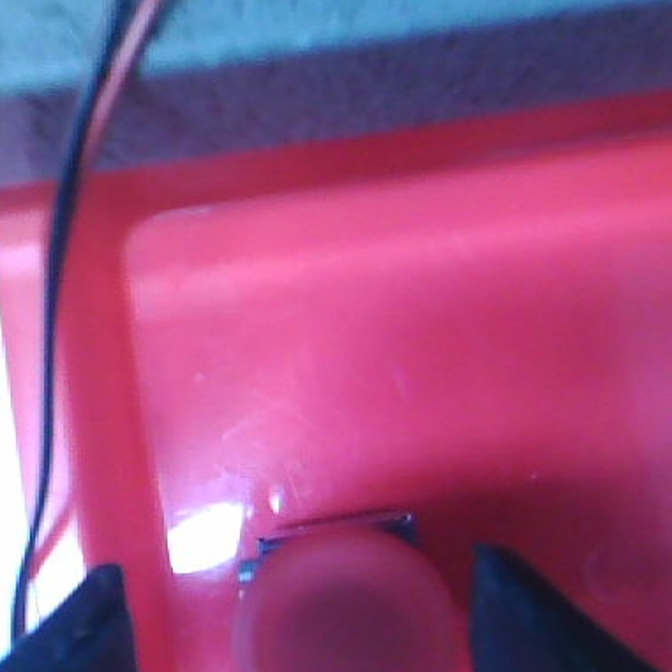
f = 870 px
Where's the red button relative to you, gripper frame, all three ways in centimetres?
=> 1 right, 2 down and 2 forward
